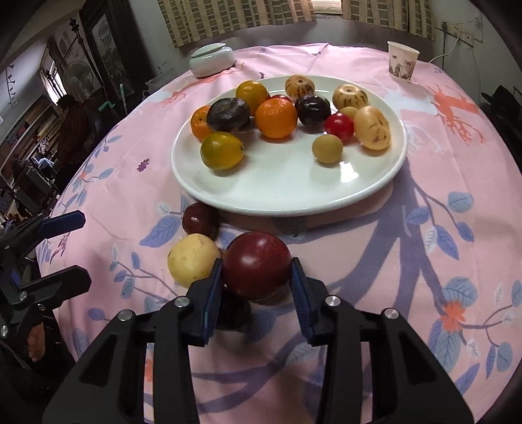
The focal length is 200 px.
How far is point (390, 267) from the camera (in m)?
0.117
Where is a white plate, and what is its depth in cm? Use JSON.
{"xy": [278, 178], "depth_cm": 17.7}
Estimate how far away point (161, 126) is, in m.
0.320
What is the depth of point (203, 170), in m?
0.202
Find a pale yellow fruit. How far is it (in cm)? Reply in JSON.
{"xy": [191, 258], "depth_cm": 12.1}
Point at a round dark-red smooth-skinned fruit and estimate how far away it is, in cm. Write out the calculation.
Position in the image: (256, 259)
Edges: (253, 300), (260, 231)
Size in pixels = √((260 - 253)² + (300 - 231)²) = 69 px
Physical size ≈ 3.8 cm
Distance = focal length · physical size / size in pixels = 200 · 3.8 / 69 = 11.0 cm
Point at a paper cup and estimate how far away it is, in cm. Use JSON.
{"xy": [401, 71], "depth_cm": 24.9}
